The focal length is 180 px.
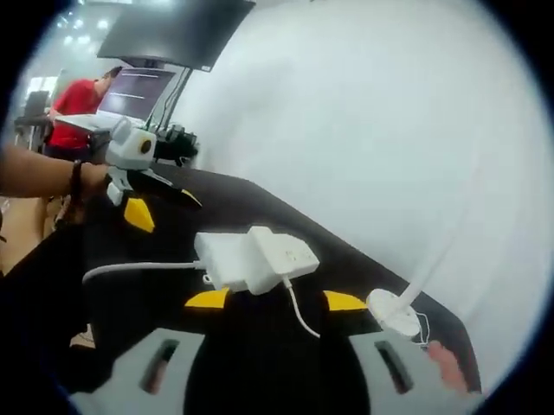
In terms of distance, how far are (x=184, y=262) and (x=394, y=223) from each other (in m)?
0.625

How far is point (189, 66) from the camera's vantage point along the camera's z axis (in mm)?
420

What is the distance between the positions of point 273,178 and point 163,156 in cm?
92.6

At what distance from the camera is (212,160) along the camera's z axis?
1178 mm

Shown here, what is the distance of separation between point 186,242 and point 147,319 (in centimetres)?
14.8

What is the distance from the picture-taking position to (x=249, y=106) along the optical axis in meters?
0.991

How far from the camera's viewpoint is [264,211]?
561mm

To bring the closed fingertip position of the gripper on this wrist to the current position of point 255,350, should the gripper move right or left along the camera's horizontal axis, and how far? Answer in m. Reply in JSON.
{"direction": "left", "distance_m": 0.032}

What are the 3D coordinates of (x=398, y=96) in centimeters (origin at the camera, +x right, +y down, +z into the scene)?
(48.9, -46.0, 51.4)

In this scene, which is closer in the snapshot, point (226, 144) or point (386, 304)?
point (386, 304)

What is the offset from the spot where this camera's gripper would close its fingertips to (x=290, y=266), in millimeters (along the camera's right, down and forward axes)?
(2, 5, 60)

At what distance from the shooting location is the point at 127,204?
16.8 centimetres

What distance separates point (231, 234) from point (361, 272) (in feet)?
1.122

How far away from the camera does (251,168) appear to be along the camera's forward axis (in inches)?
37.39

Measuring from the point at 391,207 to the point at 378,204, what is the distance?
0.050 m

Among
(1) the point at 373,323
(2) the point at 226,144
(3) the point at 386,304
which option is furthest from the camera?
(2) the point at 226,144

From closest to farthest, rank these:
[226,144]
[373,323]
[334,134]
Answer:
[373,323] < [334,134] < [226,144]

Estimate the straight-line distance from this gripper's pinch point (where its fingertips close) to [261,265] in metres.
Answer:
0.061

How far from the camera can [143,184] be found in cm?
23.6

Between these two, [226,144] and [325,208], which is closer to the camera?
[325,208]

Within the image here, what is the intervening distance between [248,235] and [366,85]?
0.806 m

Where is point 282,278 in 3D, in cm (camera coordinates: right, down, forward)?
(0.5, 7.0, 17.6)

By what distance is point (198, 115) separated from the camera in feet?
4.576

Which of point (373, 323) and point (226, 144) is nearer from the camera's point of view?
point (373, 323)

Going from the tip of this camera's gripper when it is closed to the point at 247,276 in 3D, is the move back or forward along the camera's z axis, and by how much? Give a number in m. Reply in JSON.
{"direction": "forward", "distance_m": 0.075}

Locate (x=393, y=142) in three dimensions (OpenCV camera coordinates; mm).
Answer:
(428, -251, 547)

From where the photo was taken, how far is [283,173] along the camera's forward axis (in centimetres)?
82.8
